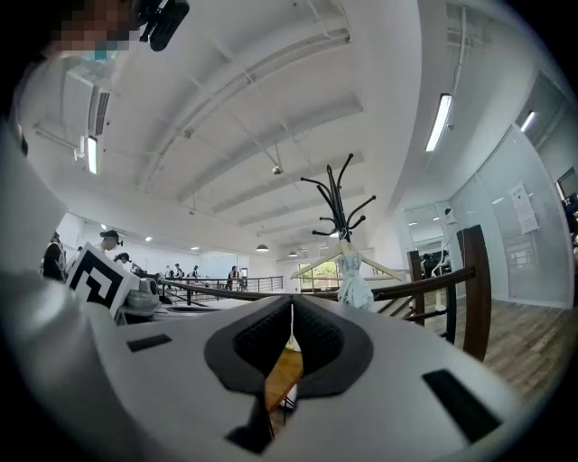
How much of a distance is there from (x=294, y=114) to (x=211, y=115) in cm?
138.4

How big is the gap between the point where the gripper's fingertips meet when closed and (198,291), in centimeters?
197.5

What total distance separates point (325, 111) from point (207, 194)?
3845 millimetres

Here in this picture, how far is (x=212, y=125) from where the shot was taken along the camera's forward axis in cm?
187.6

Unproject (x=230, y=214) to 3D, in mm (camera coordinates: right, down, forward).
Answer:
(-2362, -625, 5049)

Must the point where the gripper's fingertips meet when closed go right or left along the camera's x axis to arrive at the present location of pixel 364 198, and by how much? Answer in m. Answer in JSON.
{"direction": "right", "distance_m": 2.533}

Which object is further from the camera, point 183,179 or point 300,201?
point 300,201

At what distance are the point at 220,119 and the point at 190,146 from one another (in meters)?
0.948

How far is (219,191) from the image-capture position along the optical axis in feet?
12.500

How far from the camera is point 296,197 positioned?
4450 mm

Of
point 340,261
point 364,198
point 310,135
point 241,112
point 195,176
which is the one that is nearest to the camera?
point 340,261

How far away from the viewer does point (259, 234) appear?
19.149ft

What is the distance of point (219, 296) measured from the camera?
131.4 cm

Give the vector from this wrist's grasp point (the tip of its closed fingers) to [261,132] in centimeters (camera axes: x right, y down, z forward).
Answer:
(-55.8, -190.8, 212.0)

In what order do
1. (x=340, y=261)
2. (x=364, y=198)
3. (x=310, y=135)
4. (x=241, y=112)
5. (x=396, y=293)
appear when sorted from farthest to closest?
(x=364, y=198), (x=310, y=135), (x=241, y=112), (x=396, y=293), (x=340, y=261)

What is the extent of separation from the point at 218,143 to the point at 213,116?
2.191 feet

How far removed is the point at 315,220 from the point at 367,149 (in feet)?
11.455

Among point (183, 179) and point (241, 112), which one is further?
point (183, 179)

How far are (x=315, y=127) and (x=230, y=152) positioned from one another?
185.4 centimetres

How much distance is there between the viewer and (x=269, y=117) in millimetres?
1962

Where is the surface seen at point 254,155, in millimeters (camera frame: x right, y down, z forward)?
(-789, -1589, 2642)

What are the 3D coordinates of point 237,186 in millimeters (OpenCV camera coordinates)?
(-1562, -1289, 3747)

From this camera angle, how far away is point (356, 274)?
16.87 inches

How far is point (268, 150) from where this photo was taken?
256.7 centimetres

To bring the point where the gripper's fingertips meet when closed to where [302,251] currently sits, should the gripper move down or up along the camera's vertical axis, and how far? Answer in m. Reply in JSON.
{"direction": "down", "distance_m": 0.856}

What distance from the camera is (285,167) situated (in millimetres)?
3276
